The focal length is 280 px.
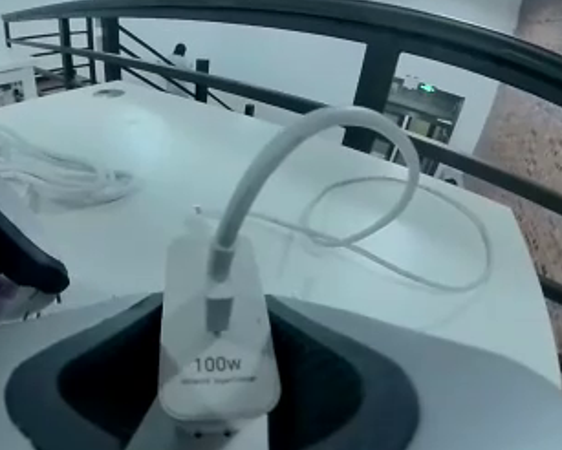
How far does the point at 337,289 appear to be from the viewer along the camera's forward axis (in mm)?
202

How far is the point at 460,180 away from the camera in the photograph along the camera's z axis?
16.224 ft

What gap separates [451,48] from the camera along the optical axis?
392mm

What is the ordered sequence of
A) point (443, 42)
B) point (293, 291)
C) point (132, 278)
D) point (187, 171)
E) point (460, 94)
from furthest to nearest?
1. point (460, 94)
2. point (443, 42)
3. point (187, 171)
4. point (293, 291)
5. point (132, 278)

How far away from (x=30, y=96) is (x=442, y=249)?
4.231ft

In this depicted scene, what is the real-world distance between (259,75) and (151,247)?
6.278 meters

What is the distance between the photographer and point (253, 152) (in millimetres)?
346

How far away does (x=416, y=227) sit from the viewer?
0.928 ft

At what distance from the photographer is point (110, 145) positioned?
287mm

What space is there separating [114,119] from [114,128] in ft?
0.125

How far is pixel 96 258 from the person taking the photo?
0.550 ft

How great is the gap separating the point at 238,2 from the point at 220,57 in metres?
6.173

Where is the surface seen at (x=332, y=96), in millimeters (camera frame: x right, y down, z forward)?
(1129, -2559, 5253)

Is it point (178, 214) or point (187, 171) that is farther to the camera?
point (187, 171)

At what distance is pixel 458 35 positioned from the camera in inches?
14.48

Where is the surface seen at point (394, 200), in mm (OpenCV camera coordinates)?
(131, -25, 318)

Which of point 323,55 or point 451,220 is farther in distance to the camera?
point 323,55
